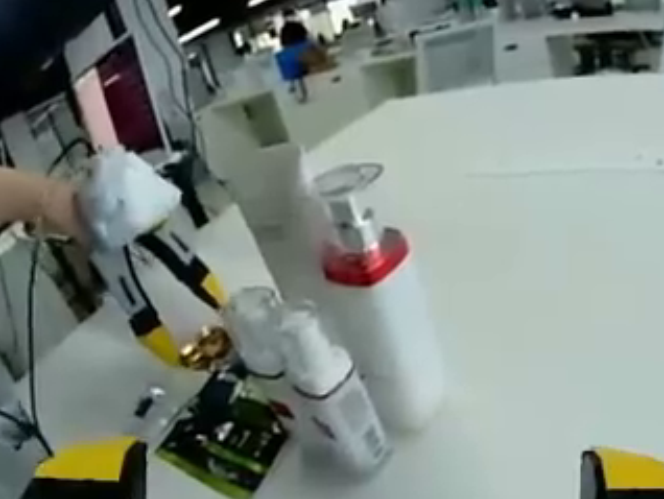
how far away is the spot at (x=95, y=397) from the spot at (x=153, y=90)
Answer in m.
0.510 m.
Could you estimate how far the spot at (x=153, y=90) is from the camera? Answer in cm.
67.4 cm.
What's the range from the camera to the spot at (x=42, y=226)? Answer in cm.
34.5 cm.
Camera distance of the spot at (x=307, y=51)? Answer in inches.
115.9 in.
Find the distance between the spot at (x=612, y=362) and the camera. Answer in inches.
9.6 in.
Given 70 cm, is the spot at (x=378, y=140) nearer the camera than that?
No.
